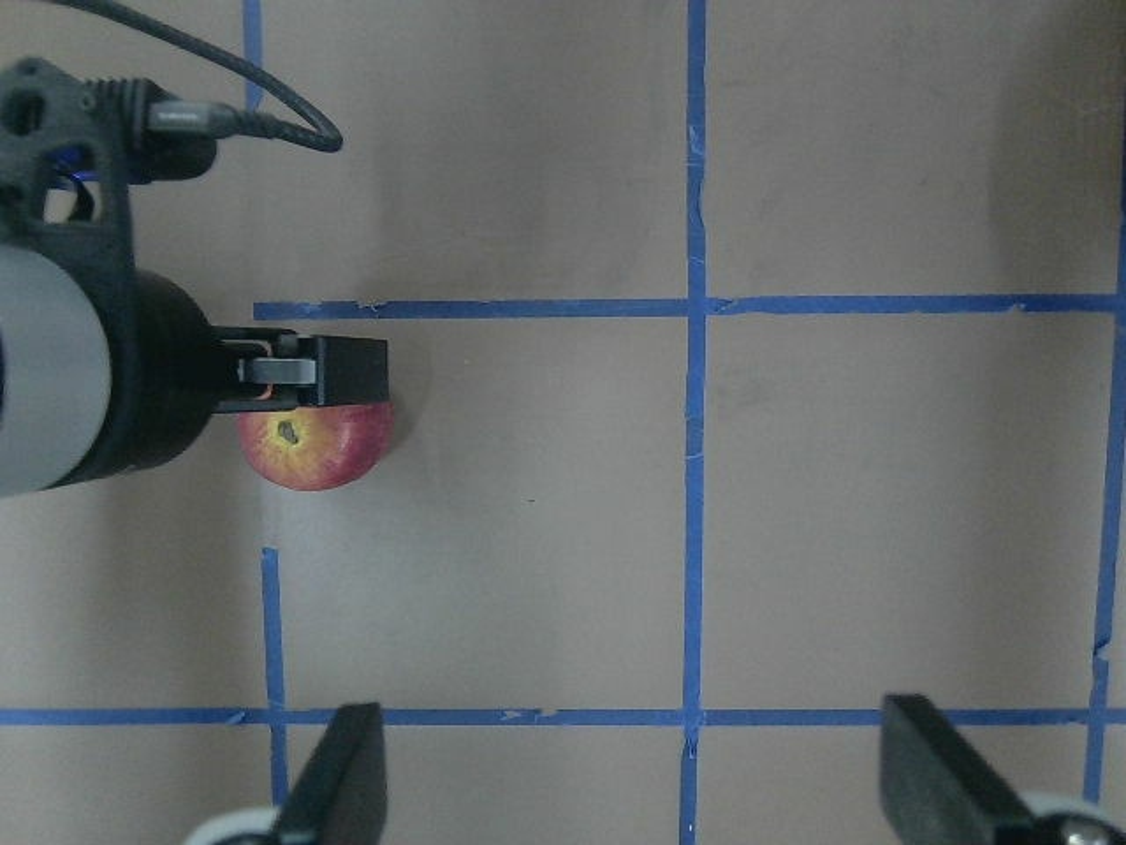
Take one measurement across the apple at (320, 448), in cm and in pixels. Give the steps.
True span ~ 7.1 cm
Endpoints: (245, 454), (389, 443)
Span in pixels = sqrt((389 - 245)**2 + (454 - 443)**2) = 144 px
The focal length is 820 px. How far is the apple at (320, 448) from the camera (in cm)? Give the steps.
Depth = focal length * true span / span in pixels = 820 * 7.1 / 144 = 40.4 cm
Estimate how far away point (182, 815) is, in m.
0.499
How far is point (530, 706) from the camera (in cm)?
48.7
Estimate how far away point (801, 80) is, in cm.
44.5
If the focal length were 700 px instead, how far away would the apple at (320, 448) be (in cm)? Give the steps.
Depth = focal length * true span / span in pixels = 700 * 7.1 / 144 = 34.5 cm
